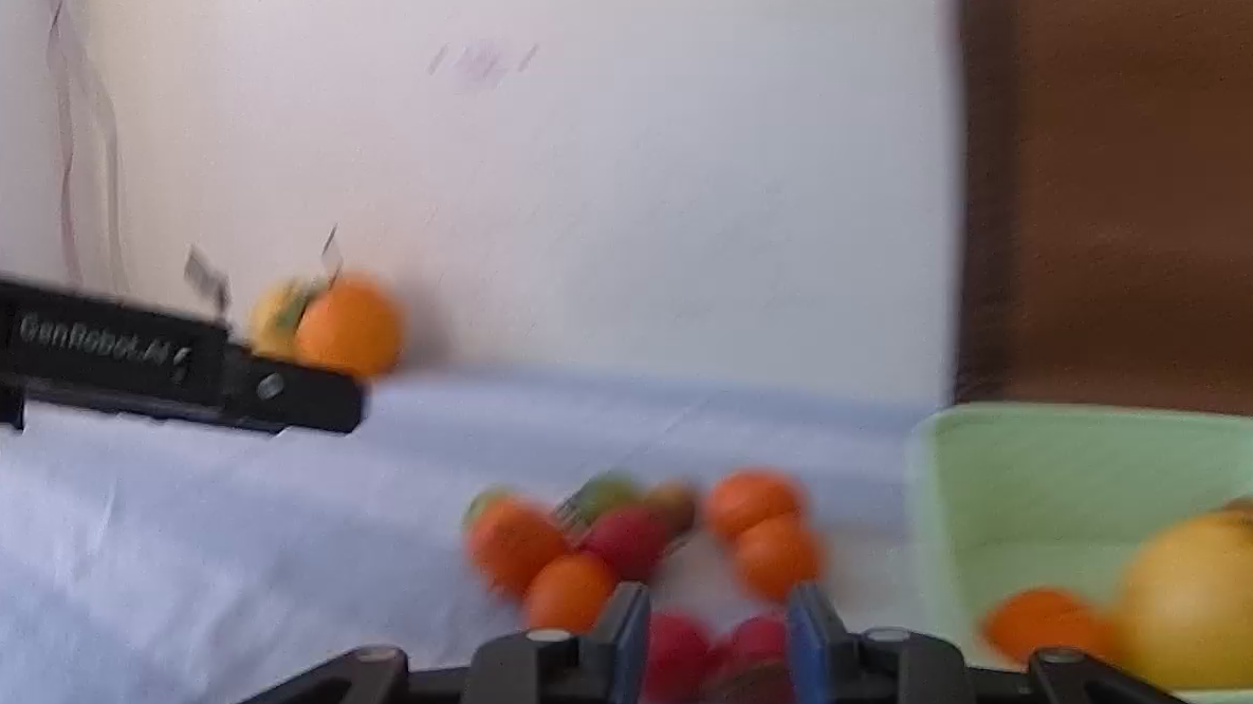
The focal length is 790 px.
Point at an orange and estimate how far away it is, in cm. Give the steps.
Location: (776, 555)
Edges: (741, 580), (811, 534)
Apparent size = sqrt((811 - 741)**2 + (580 - 534)**2) = 84 px
Physical size ~ 2.8 cm
Distance = focal length * physical size / apparent size = 790 * 2.8 / 84 = 26.3 cm
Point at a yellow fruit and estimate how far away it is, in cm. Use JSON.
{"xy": [1211, 612], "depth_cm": 16.8}
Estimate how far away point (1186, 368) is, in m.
0.407
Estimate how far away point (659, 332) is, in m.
0.532
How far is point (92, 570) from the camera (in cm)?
28.0
